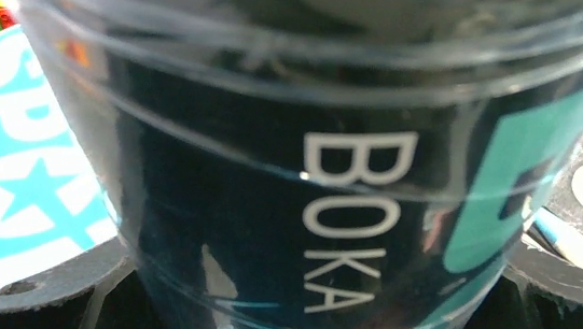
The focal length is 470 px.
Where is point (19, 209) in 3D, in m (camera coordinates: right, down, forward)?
(-0.226, 0.037, 0.405)

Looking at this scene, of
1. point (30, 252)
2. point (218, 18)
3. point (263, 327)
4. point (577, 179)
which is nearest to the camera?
point (218, 18)

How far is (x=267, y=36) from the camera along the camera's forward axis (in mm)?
42

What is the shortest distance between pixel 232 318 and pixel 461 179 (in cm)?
4.0

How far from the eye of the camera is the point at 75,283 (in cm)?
8.0

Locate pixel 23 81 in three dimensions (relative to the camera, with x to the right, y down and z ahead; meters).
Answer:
(-0.278, -0.087, 0.496)

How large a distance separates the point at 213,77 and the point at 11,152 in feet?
1.533

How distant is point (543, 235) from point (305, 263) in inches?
16.49

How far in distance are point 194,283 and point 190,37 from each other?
3.7cm

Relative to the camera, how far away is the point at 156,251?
0.216 feet

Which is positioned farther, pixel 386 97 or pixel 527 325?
pixel 527 325

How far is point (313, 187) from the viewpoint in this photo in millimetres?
50

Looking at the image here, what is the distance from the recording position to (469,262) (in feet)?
0.203

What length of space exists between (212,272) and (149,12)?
1.38 inches

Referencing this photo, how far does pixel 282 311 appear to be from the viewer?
65 mm

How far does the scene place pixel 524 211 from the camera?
5.9cm

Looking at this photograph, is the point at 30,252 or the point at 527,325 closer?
the point at 527,325

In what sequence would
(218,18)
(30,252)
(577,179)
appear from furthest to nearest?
(577,179), (30,252), (218,18)

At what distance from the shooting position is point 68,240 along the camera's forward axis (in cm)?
38.9

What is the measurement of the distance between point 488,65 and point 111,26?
0.036m

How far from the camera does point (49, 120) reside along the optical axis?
466mm

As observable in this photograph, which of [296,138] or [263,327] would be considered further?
[263,327]

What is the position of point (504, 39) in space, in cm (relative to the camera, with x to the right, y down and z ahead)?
(2.0, -1.2, 4.1)
